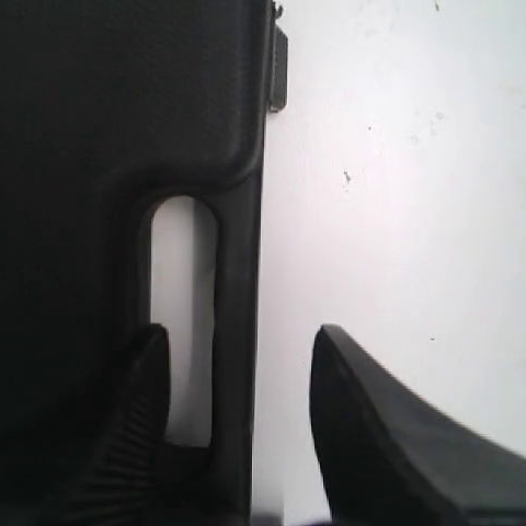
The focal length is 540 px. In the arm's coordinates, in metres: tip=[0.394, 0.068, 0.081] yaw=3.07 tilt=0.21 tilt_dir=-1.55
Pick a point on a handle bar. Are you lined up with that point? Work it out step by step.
Handle bar: at (237, 252)
Going straight down, the gripper lands at: (238, 317)
Error right in the image ≈ -0.001 m
Error up in the image ≈ 0.022 m
Image right, in the arm's axes = (cos(yaw), sin(yaw)) = (cos(3.07), sin(3.07)) = (-0.997, 0.072)
Image up, in the arm's axes = (-sin(yaw), cos(yaw)) = (-0.072, -0.997)
Move = error right × image right + error up × image up = -0.001 × (-0.997, 0.072) + 0.022 × (-0.072, -0.997) = (-0.001, -0.022) m
Goal = tip + move = (0.394, 0.068) + (-0.001, -0.022) = (0.393, 0.046) m
Distance to move = √((-0.001)² + (-0.022)²) = 0.022 m
Lined up (within 0.02 m)? 0.022 ≥ 0.02, so no
